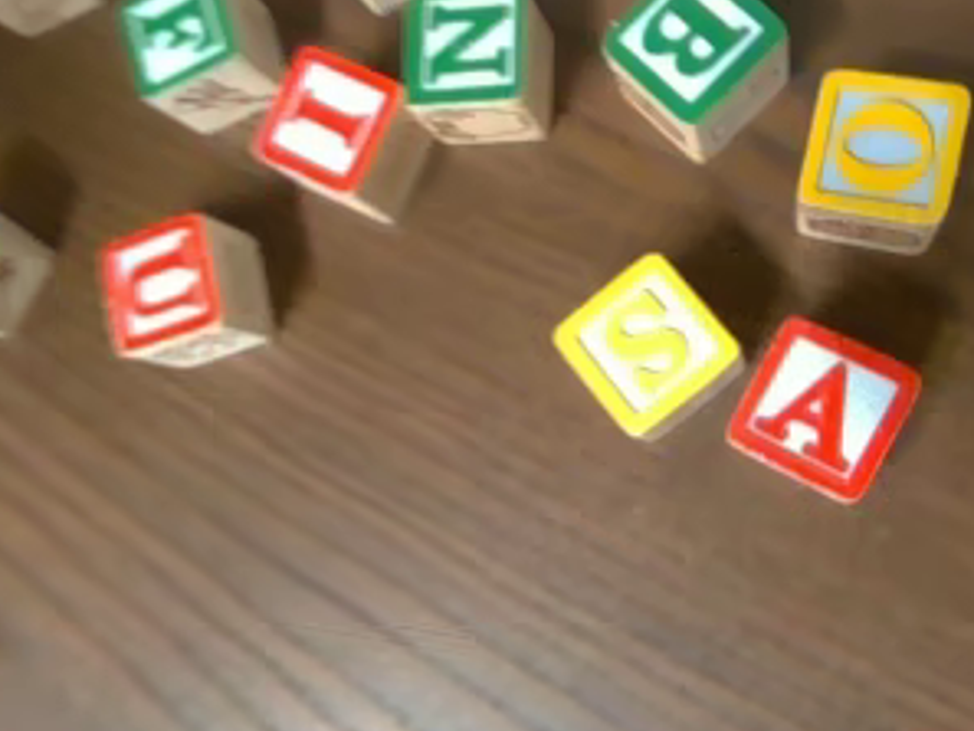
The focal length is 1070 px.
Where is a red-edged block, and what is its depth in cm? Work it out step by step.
Location: (828, 395)
Opposite edges: (754, 374), (889, 441)
Size in pixels = sqrt((889 - 754)^2 + (441 - 374)^2) = 151 px
Real size ≈ 2.9 cm
Depth = focal length * real size / size in pixels = 1070 * 2.9 / 151 = 20.5 cm
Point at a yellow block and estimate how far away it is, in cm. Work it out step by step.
Location: (647, 345)
Opposite edges: (600, 290), (690, 399)
Size in pixels = sqrt((690 - 600)^2 + (399 - 290)^2) = 141 px
Real size ≈ 3.0 cm
Depth = focal length * real size / size in pixels = 1070 * 3.0 / 141 = 22.8 cm
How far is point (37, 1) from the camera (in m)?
0.308
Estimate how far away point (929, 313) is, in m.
0.241
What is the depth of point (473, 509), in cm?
26.7
